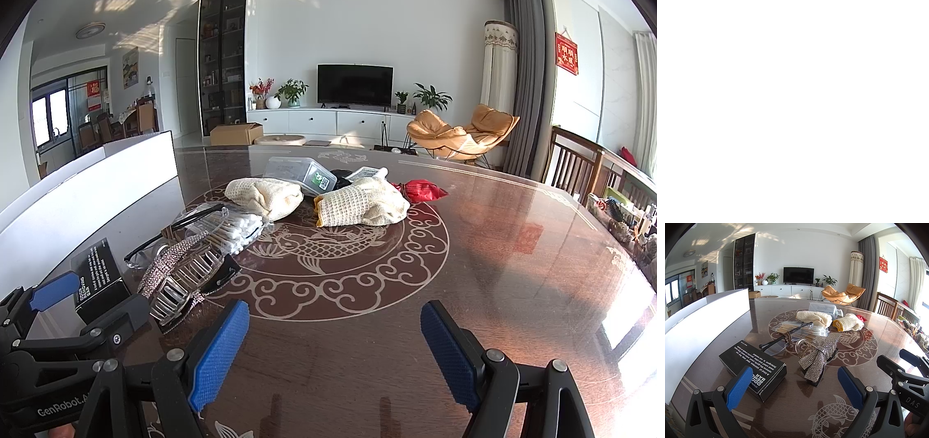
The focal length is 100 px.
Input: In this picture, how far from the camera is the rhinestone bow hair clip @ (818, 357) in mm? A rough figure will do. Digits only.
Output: 140
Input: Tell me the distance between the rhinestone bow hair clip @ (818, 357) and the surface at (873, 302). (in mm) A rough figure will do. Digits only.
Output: 2660
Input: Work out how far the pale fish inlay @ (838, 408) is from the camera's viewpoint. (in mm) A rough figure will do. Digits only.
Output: 113
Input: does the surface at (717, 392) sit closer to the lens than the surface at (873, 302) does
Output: Yes.
